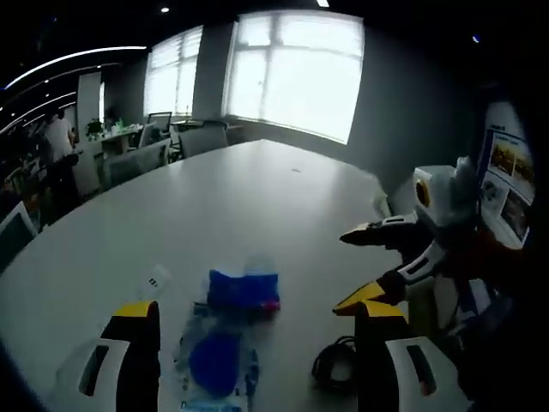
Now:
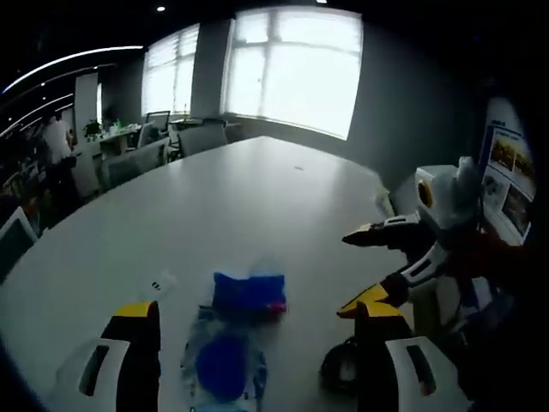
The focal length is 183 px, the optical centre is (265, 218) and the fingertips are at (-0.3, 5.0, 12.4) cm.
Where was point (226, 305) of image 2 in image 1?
[221, 303]
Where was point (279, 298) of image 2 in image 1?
[273, 296]
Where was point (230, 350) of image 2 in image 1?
[224, 347]
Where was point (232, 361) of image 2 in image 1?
[226, 358]
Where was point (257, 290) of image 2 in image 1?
[252, 288]
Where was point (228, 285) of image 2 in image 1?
[224, 282]
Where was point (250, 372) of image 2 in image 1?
[242, 369]
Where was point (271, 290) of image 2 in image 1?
[265, 289]
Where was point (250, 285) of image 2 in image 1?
[245, 283]
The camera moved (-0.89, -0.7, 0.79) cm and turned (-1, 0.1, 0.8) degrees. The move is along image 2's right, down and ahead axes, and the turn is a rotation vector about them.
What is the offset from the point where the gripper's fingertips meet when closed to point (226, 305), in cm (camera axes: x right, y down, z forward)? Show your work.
Match in image 1: (221, 303)
Lens distortion: small
Corrected for the turn = (221, 303) rotated by (1, -0.1, -0.8) degrees = (222, 300)
Parallax in y = 300 - 305 = -5 px, too small to triangulate
Depth by eye ≈ 28.6 cm
Right of the camera ≈ -6.6 cm
Down from the camera ≈ 15.1 cm
Offset = (right, down, depth) - fingertips = (-6.6, 15.1, 28.6) - (-0.3, 5.0, 12.4) = (-6.3, 10.1, 16.2) cm
Between the fingers? no
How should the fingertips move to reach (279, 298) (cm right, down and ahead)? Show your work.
Match in image 1: (273, 296)
Lens distortion: small
Corrected for the turn = (273, 296) rotated by (1, -0.1, -0.8) degrees = (274, 292)
Parallax in y = 292 - 298 = -6 px, too small to triangulate
Depth by eye ≈ 30.7 cm
Right of the camera ≈ 2.6 cm
Down from the camera ≈ 14.3 cm
Offset = (right, down, depth) - fingertips = (2.6, 14.3, 30.7) - (-0.3, 5.0, 12.4) = (2.9, 9.3, 18.3) cm
Between the fingers? no
